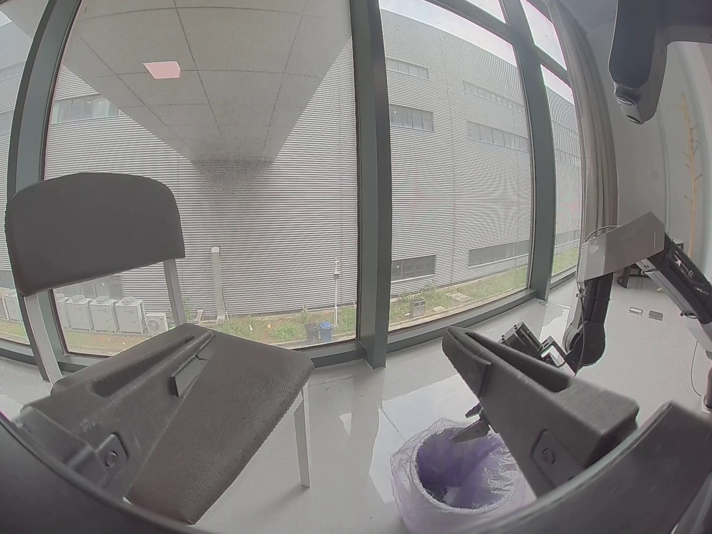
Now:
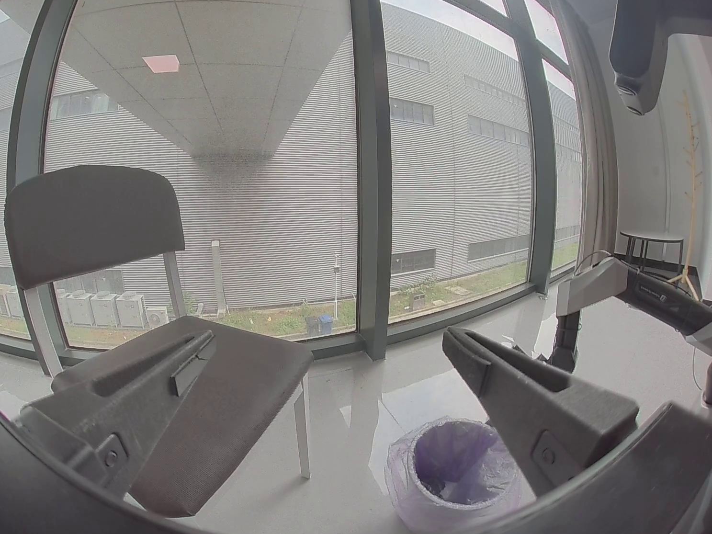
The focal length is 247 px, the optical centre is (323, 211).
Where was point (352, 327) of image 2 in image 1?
[352, 335]
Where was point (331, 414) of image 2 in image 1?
[331, 421]
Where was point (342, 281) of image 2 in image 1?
[342, 288]
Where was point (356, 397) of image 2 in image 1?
[356, 405]
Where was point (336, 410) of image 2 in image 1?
[337, 418]
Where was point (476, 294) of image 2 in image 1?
[476, 300]
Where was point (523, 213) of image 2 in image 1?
[523, 218]
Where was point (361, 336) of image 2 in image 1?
[361, 344]
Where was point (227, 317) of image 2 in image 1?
[227, 324]
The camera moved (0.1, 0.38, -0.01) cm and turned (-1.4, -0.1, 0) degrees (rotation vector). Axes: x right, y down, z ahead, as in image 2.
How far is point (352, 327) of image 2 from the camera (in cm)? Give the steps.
In image 1: (352, 335)
Lens distortion: too large to triangulate
Depth ≈ 108.9 cm
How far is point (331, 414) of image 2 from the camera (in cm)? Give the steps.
In image 1: (331, 421)
Lens distortion: too large to triangulate
Depth ≈ 68.4 cm
